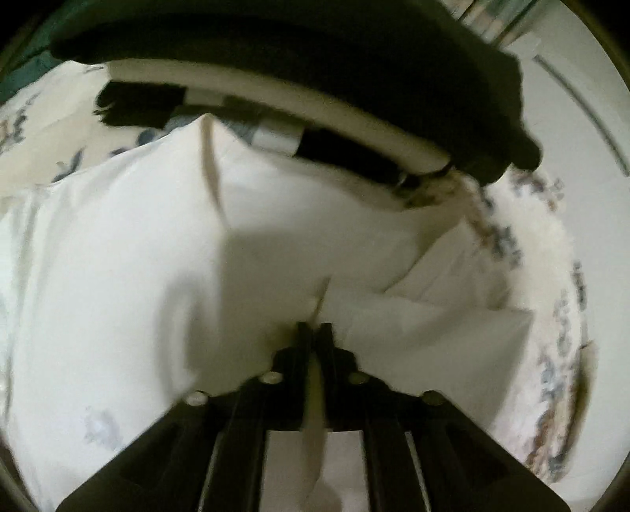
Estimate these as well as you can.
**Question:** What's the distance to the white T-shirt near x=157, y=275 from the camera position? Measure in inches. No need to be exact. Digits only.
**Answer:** 5

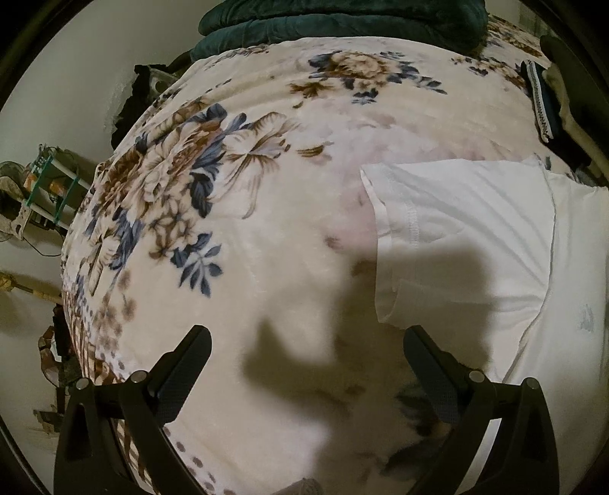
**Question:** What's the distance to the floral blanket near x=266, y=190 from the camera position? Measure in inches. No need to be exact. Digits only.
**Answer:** 8

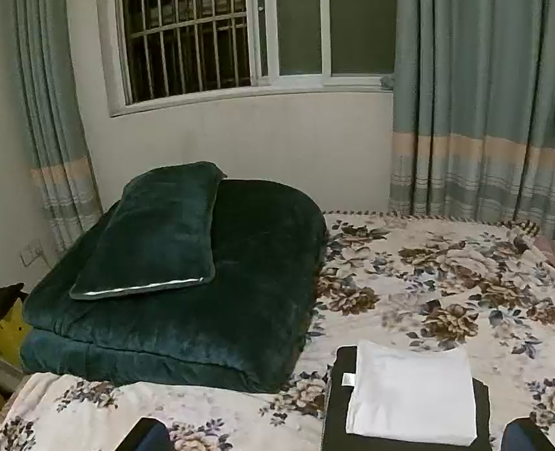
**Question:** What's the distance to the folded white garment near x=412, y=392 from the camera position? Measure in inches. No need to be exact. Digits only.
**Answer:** 28

